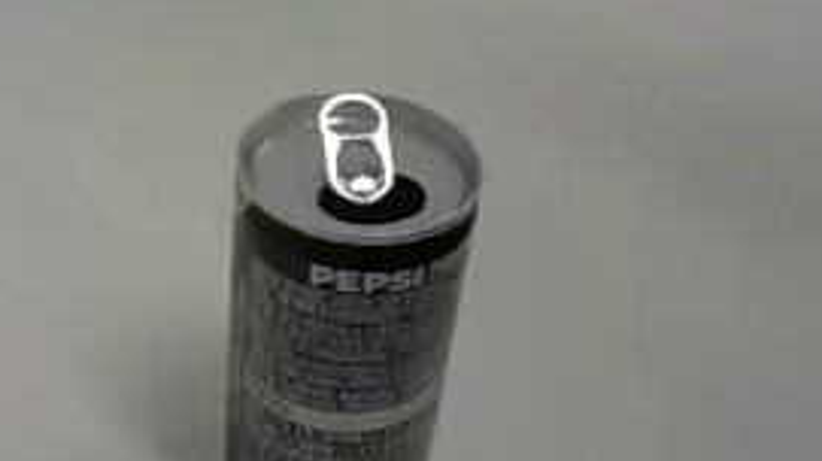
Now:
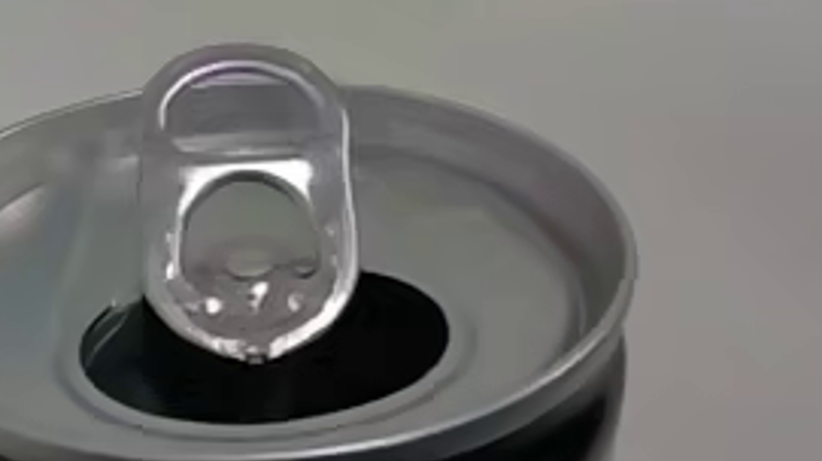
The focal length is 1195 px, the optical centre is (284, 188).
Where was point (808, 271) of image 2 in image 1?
[588, 163]
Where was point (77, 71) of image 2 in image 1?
[127, 65]
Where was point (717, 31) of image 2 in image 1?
[539, 14]
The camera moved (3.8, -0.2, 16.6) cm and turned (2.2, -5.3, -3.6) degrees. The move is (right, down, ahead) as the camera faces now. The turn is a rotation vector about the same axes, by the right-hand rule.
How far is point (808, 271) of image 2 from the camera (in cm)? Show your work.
Same point in image 1: (588, 163)
Lens distortion: small
With the camera's turn undone = (588, 163) rotated by (-2.2, 5.3, 3.6) degrees = (708, 232)
Disparity in x = 708 − 808 = -100 px
Pixels from centre = 708 − 284 = 424 px
Depth = (focal length × move right − pixels from centre × move ahead) ÷ disparity = (1195 × 3.8 − 424 × 16.6) ÷ (-100) = (4541 − 7038.4) ÷ (-100) = -2497.4 ÷ (-100) = 25.0 cm
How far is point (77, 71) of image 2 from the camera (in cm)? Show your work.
Same point in image 1: (127, 65)
Lens distortion: small
With the camera's turn undone = (127, 65) rotated by (-2.2, 5.3, 3.6) degrees = (245, 106)
Disparity in x = 245 − 77 = 168 px
Pixels from centre = 245 − 284 = -39 px
Depth = (focal length × move right − pixels from centre × move ahead) ÷ disparity = (1195 × 3.8 − (-39) × 16.6) ÷ 168 = (4541 − (-647.4)) ÷ 168 = 5188.4 ÷ 168 = 30.9 cm
